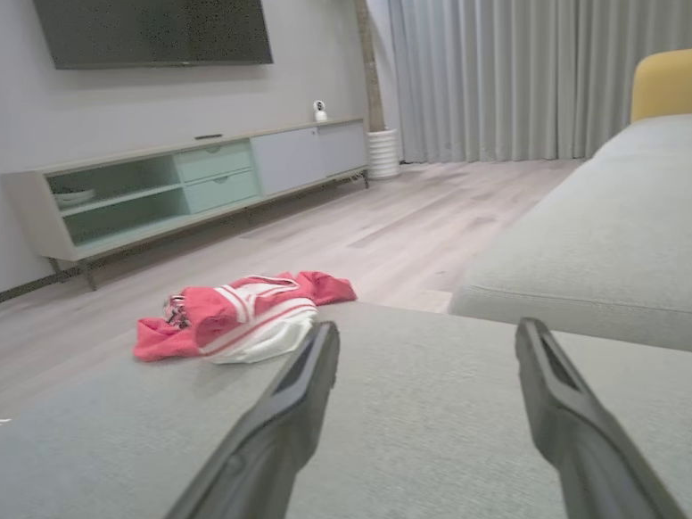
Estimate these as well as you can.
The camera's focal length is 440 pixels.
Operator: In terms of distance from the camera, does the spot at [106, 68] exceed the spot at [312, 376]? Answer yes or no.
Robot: yes
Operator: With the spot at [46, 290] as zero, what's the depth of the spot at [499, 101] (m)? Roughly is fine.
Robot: roughly 1.5 meters
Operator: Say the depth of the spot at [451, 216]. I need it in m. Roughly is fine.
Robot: roughly 2.3 meters
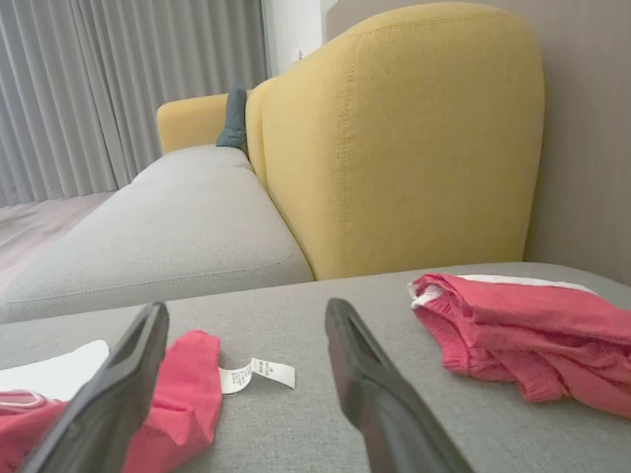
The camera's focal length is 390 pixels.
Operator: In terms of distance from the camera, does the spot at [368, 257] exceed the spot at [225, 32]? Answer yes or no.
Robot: no
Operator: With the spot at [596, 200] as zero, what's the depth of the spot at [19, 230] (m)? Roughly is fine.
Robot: roughly 1.9 meters
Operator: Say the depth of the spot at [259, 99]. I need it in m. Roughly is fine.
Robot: roughly 1.8 meters
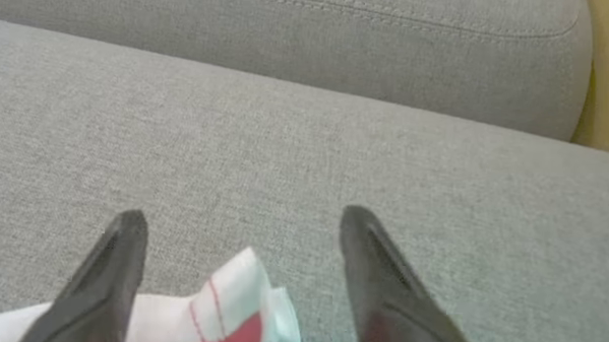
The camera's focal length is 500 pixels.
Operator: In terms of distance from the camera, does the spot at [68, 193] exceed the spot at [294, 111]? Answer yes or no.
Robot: no
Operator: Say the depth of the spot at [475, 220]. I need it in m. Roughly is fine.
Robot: roughly 0.2 meters
